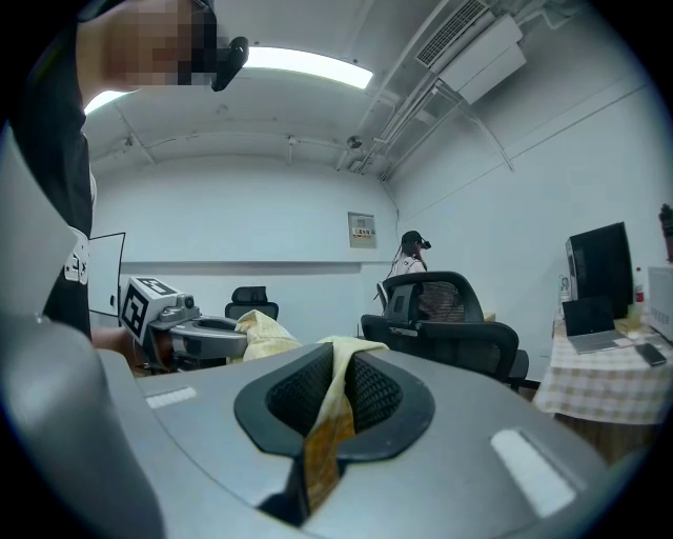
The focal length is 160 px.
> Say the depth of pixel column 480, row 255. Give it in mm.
1402
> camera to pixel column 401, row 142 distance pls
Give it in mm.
2122
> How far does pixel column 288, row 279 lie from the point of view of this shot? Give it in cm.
206.4
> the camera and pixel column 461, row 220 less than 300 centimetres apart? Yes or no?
Yes.
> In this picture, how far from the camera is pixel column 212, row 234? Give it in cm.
175.6
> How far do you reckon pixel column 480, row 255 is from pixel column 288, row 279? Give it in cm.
233.2
